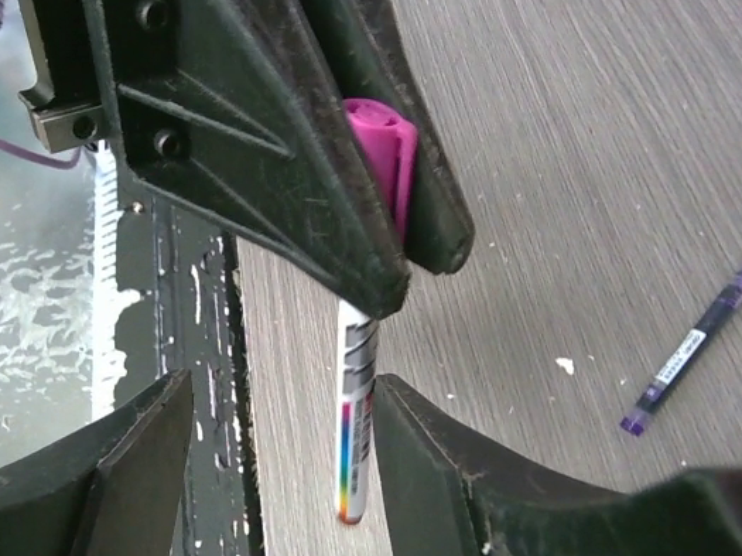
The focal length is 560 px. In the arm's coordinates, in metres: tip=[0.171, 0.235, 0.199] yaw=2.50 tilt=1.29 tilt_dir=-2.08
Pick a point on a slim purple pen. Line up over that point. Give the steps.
Slim purple pen: pixel (735, 293)
Where the gripper would land: (421, 467)
Error right in the image ≈ 0.160 m
Error up in the image ≈ 0.070 m
Image right, in the arm's axes = (cos(yaw), sin(yaw)) = (cos(2.50), sin(2.50)) = (-0.801, 0.598)
Image up, in the arm's axes = (-sin(yaw), cos(yaw)) = (-0.598, -0.801)
Move = error right × image right + error up × image up = 0.160 × (-0.801, 0.598) + 0.070 × (-0.598, -0.801) = (-0.170, 0.040) m
Goal = tip + move = (0.171, 0.235) + (-0.170, 0.040) = (0.001, 0.275) m
Length of the move = √((-0.170)² + 0.040²) = 0.175 m
Lined up already (within 0.02 m)? 0.175 ≥ 0.02, so no
